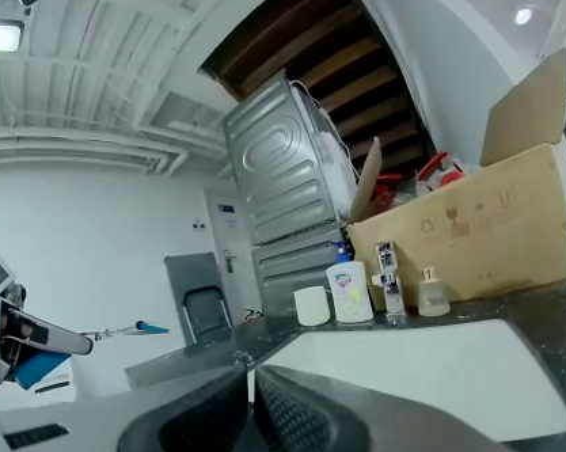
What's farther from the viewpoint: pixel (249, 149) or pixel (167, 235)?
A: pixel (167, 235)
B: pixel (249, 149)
A
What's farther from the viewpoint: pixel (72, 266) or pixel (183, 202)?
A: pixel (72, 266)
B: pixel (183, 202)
B
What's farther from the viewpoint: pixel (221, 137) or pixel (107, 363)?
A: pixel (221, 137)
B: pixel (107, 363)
A
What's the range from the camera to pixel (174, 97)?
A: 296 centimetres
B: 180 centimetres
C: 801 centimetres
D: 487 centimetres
B
